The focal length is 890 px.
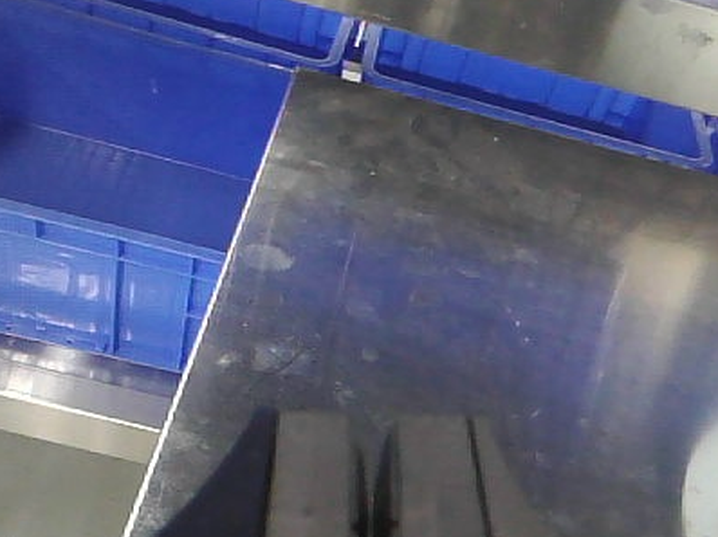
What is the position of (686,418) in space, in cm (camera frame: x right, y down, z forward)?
(14.4, 6.7, 40.0)

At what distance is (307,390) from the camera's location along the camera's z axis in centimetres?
36.4

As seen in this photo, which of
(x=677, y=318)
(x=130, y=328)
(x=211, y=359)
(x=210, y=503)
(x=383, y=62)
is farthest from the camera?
(x=383, y=62)

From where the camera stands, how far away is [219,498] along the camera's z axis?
9.6 centimetres

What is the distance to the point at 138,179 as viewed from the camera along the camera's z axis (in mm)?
1051

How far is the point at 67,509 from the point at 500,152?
0.913m

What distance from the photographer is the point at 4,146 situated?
41.03 inches

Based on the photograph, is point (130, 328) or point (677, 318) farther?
point (130, 328)

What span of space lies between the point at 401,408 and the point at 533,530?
10.91 inches

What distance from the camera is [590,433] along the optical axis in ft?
1.249

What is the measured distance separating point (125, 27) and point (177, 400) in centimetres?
71.9

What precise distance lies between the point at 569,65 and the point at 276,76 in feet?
1.772

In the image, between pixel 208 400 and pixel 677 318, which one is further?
pixel 677 318

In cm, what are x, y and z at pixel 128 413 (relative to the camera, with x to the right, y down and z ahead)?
(-20.8, 13.2, 81.1)

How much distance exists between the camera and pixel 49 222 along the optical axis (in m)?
0.737

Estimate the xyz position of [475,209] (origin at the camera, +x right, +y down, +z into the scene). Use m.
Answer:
(0.062, -0.031, 0.478)

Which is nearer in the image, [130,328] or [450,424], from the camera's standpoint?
[450,424]

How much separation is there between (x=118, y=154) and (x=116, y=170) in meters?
0.032

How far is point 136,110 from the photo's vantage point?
1.047 m

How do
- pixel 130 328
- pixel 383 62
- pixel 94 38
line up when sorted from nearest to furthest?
pixel 130 328
pixel 94 38
pixel 383 62

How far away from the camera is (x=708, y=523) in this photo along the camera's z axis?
360 millimetres

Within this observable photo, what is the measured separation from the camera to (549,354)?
41.0 cm

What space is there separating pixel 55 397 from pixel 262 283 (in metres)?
0.476
